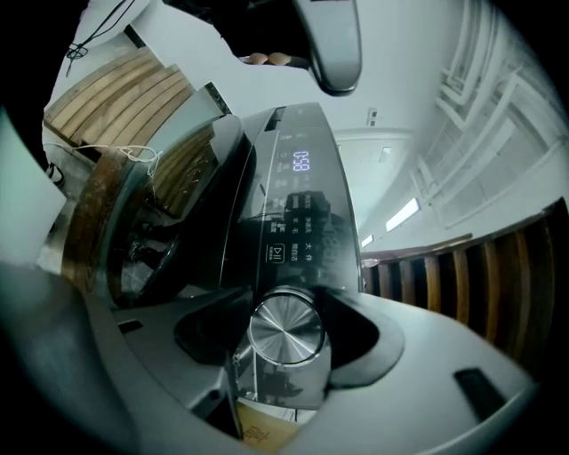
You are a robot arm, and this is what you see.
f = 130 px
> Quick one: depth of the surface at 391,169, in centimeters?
164.9cm.
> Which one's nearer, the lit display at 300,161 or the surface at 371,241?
The lit display at 300,161.
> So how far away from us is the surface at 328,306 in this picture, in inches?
3.1in.
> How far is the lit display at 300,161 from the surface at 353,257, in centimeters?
13.3cm.
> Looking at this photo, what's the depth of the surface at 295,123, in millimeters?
224mm.
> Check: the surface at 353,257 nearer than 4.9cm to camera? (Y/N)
N.
